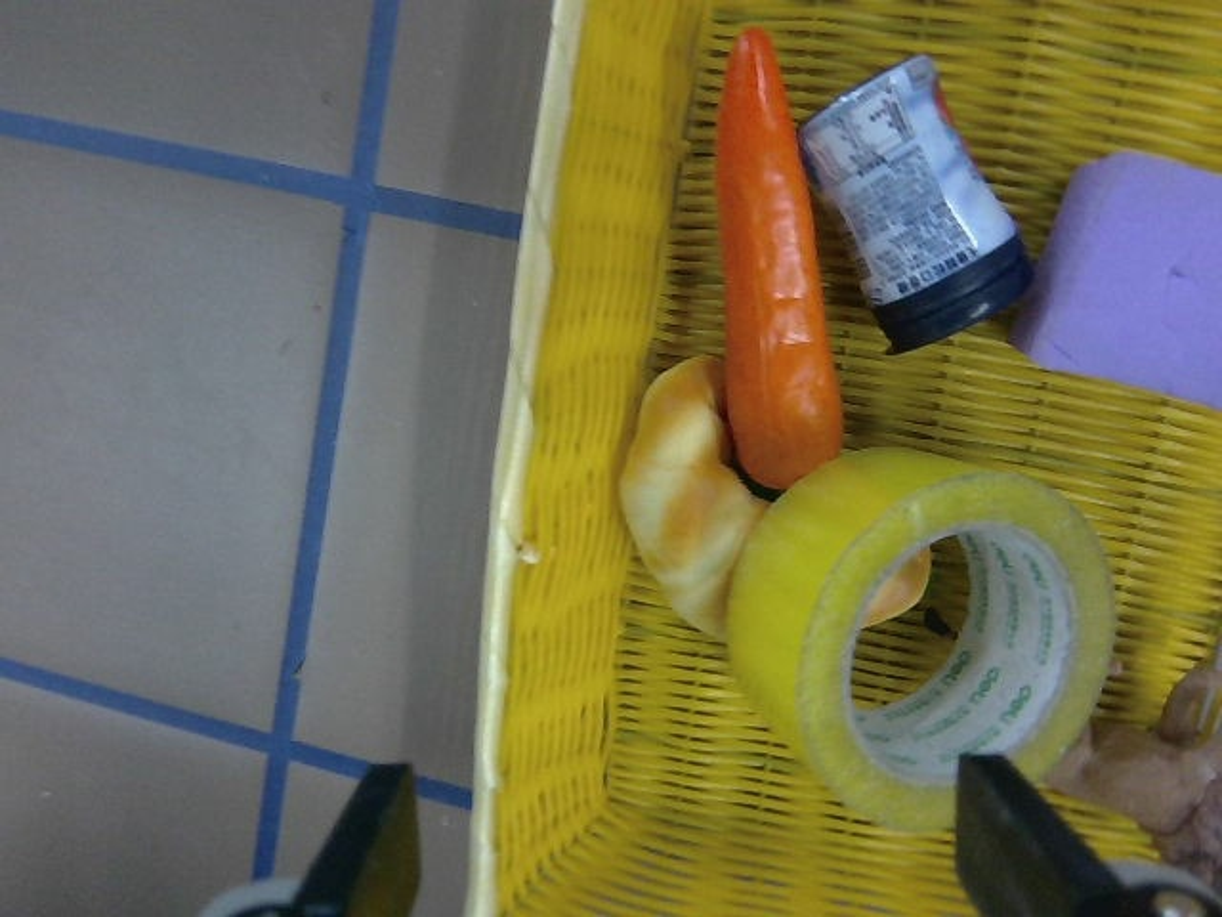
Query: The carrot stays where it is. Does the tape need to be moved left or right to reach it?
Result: left
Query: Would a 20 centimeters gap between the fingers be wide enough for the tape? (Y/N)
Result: Y
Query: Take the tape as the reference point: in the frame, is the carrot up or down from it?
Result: up
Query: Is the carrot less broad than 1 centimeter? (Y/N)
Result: N
